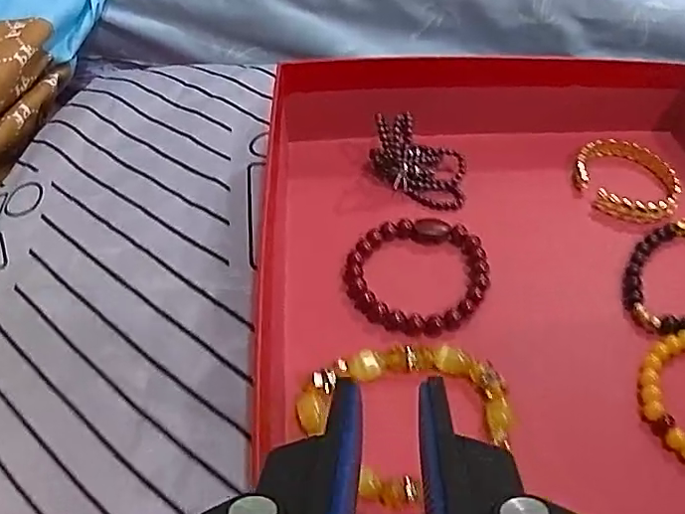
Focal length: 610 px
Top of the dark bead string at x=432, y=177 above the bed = 0.030 m.
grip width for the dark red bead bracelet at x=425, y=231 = 0.060 m.
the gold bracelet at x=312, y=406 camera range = 0.204 m.
